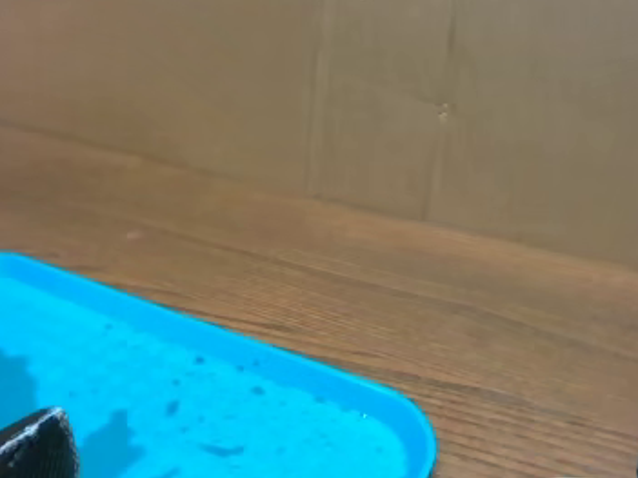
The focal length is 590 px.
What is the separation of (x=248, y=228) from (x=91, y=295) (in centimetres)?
19.0

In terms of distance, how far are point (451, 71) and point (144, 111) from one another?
0.408 meters

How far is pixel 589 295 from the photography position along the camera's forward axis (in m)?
0.524

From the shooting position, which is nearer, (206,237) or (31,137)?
(206,237)

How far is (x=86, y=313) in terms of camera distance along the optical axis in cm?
45.3

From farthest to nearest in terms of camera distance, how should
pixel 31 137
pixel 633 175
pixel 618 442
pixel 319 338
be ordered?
pixel 31 137, pixel 633 175, pixel 319 338, pixel 618 442

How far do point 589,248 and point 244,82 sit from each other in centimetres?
42.9

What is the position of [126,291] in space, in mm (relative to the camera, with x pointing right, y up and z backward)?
(-156, -43, -491)

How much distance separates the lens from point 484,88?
1.911ft

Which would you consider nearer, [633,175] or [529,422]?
[529,422]

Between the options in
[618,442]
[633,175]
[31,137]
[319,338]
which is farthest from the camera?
[31,137]

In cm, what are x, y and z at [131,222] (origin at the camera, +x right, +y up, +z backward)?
(-18.9, 1.7, -61.1)

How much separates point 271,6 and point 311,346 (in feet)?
1.320

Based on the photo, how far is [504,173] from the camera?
0.604 meters

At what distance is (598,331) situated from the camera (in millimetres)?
471

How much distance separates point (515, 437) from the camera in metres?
0.360

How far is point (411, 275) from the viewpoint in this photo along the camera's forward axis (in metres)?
0.542

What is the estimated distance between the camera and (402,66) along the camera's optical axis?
24.04 inches

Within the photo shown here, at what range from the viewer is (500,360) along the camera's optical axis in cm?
42.9

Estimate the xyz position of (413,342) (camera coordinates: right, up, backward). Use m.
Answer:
(0.072, -0.078, -0.446)

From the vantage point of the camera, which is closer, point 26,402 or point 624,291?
point 26,402

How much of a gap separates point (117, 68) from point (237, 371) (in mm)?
526

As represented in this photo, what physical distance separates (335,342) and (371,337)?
2.9 cm
